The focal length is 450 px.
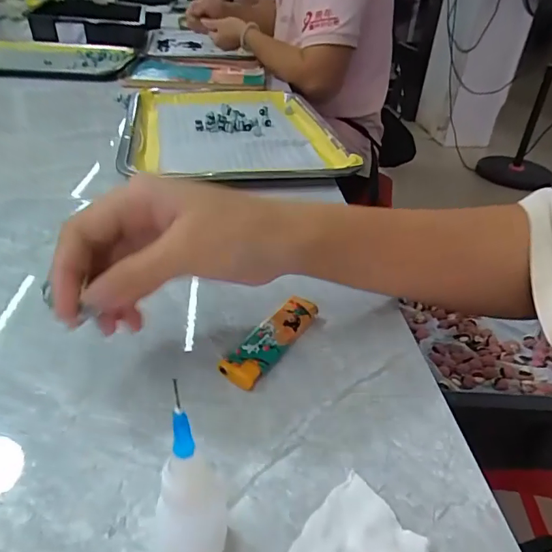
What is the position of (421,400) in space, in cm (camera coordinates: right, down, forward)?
(7.9, 6.8, 24.4)

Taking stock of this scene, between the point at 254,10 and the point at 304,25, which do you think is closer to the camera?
the point at 304,25

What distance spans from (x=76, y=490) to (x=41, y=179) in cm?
35.2

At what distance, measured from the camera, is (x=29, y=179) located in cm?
44.4

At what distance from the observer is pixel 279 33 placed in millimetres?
971

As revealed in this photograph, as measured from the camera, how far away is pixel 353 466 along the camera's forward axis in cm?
20.9

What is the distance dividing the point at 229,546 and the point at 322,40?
0.829 metres

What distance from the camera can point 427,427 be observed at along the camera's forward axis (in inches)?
9.04

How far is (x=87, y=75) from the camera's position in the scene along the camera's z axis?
76.8 cm

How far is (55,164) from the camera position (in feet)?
1.596

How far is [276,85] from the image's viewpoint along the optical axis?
2.808ft

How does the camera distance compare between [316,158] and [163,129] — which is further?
[163,129]

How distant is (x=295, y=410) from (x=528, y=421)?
0.364 meters

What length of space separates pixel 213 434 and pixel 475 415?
35.4cm

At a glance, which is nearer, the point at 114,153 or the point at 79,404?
the point at 79,404

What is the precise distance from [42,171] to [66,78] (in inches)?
15.26

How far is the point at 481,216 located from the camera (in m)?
0.292

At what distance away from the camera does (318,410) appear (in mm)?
234

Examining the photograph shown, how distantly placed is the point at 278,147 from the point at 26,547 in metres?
0.467

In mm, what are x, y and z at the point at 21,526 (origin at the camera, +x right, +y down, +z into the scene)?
(-102, 100, 179)

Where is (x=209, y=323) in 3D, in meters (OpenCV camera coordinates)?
(-0.042, 0.030, 0.283)

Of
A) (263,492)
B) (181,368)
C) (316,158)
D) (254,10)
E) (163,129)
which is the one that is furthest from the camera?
(254,10)

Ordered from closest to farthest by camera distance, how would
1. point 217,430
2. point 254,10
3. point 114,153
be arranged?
point 217,430 < point 114,153 < point 254,10
